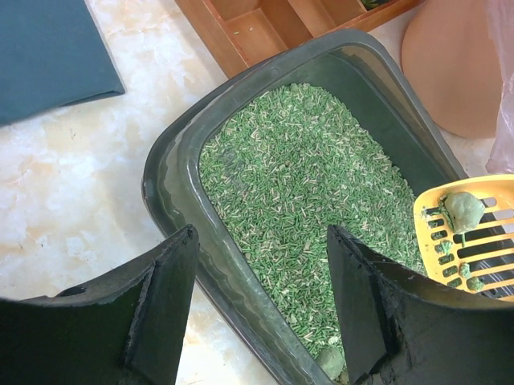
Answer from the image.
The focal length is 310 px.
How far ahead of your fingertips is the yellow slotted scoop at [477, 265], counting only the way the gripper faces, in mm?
The yellow slotted scoop at [477, 265]: 16 mm.
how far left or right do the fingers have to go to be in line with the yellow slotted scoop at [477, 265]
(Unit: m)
Looks like 0.143 m right.
